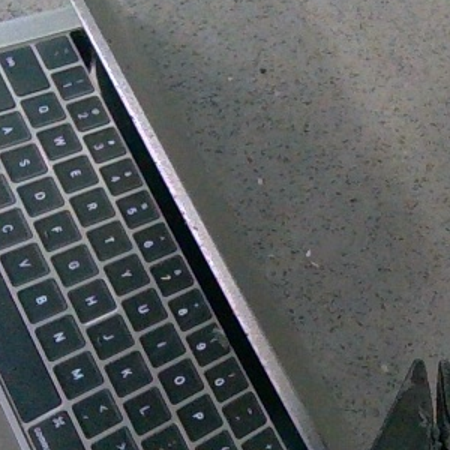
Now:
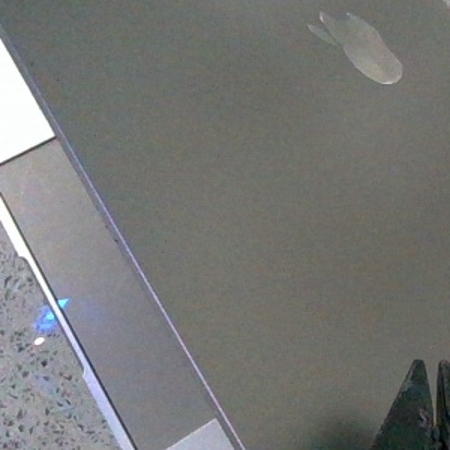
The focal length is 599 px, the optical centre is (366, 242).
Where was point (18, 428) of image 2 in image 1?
out of view
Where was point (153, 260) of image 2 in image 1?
moved
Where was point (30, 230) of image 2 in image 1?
out of view
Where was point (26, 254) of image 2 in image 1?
out of view
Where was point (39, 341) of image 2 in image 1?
out of view
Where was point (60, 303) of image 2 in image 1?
out of view
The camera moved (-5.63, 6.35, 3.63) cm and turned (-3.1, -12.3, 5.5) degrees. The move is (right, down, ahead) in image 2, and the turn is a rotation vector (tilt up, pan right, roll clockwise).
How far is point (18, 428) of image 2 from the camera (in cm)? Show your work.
Match in image 1: out of view, so can't triangulate
Depth by eye ≈ 22.3 cm
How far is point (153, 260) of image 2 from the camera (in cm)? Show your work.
Match in image 1: it moved, so can't triangulate
Depth by eye ≈ 10.3 cm
